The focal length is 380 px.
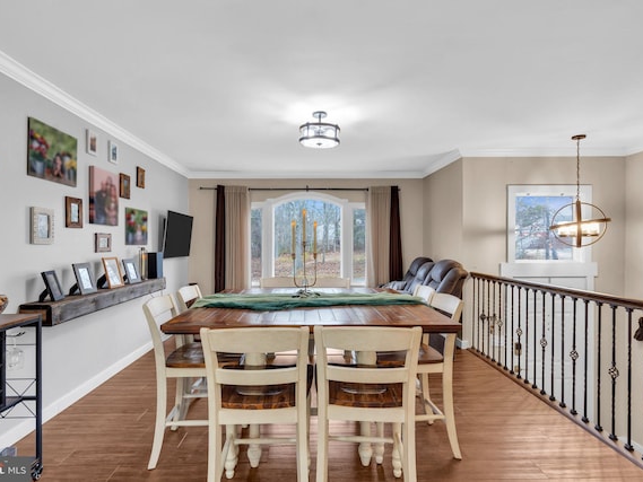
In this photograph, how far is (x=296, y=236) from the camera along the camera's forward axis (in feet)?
20.9

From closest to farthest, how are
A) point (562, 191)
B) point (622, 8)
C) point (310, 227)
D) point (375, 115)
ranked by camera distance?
point (622, 8) < point (375, 115) < point (562, 191) < point (310, 227)

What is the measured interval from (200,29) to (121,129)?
2319 millimetres

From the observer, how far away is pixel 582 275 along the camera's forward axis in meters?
4.91

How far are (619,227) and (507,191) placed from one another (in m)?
1.55

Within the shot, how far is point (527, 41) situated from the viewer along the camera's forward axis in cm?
224

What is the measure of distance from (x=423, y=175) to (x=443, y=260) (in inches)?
71.4

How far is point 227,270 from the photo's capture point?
6.15 meters

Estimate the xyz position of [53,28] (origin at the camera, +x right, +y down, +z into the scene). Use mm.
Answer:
(-1475, -1169, 2055)

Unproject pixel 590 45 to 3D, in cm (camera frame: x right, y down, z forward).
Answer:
(161, -117, 229)

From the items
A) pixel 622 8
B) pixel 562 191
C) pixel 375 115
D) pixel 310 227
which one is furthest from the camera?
pixel 310 227

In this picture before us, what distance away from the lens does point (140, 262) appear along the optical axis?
438 cm

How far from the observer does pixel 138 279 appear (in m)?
4.07

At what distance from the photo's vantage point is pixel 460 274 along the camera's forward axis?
437 centimetres

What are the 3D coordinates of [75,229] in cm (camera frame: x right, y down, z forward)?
(-211, -10, 321)

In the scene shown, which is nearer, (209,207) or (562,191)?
(562,191)

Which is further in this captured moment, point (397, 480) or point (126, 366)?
point (126, 366)

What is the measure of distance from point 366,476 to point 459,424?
985 mm

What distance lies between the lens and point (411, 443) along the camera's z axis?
1.89 metres

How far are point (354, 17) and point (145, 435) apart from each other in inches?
116

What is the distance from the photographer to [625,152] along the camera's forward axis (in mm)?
4918

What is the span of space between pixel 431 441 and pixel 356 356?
830mm

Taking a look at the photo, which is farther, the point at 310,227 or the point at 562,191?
the point at 310,227
